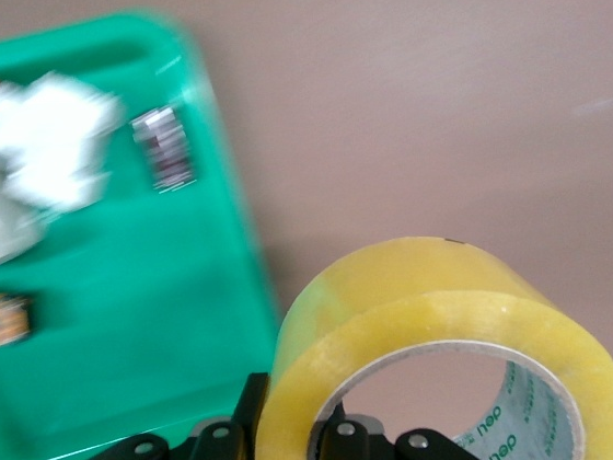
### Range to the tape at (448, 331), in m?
0.112 m

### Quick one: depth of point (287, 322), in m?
0.149 m

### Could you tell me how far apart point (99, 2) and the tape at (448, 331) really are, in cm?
30.0 cm

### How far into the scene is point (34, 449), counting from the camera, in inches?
13.9 in

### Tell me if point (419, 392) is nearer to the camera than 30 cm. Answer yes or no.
no

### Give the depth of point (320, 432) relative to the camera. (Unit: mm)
121 mm

